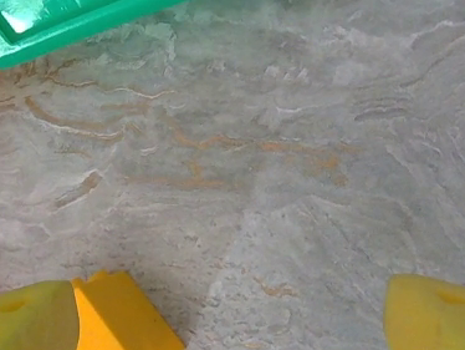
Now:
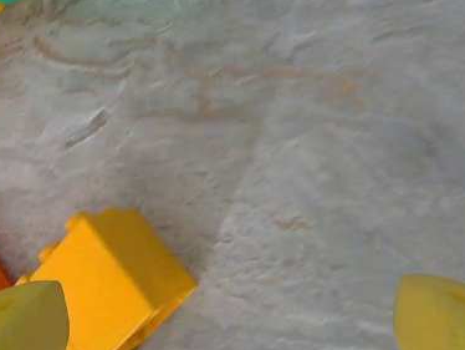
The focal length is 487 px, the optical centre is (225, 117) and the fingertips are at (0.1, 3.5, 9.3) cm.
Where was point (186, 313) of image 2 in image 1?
out of view
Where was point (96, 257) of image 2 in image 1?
[88, 322]
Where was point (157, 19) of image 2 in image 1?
[149, 86]
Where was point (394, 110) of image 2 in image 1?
[375, 186]
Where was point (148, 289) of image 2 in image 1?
out of view
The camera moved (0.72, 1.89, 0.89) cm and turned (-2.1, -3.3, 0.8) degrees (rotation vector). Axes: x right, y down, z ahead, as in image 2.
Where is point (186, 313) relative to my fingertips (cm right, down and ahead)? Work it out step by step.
In image 1: out of view, so can't triangulate
Depth ≈ 17.6 cm
Right of the camera = (x - centre x) · depth / focal length = (186 - 225) · 17.6 / 487 = -1.4 cm
Down from the camera = (y - centre y) · depth / focal length = (313 - 117) · 17.6 / 487 = 7.1 cm
Offset = (right, down, depth) - fingertips = (-1.4, 7.1, 17.6) - (0.1, 3.5, 9.3) = (-1.5, 3.6, 8.3) cm
Would the fingertips close on that exact spot? no
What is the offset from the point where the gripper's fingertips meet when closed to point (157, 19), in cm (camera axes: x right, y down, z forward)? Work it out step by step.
In image 1: (149, 86)
Lens distortion: small
Corrected for the turn = (149, 86) rotated by (2.1, 3.3, -0.8) degrees = (177, 69)
Parallax in y = 69 - 19 = 50 px
Pixels from centre = 69 - 117 = -48 px
Depth = (focal length · move down - pixels from centre · move ahead) / parallax = (487 · 1.89 - (-48) · 0.89) / 50 = (920.43 - (-42.72)) / 50 = 963.15 / 50 = 19.3 cm
Right of the camera = (x - centre x) · depth / focal length = (157 - 225) · 19.3 / 487 = -2.7 cm
Down from the camera = (y - centre y) · depth / focal length = (19 - 117) · 19.3 / 487 = -3.9 cm
Offset = (right, down, depth) - fingertips = (-2.7, -3.9, 19.3) - (0.1, 3.5, 9.3) = (-2.8, -7.4, 10.0) cm
Would the fingertips close on that exact spot? no
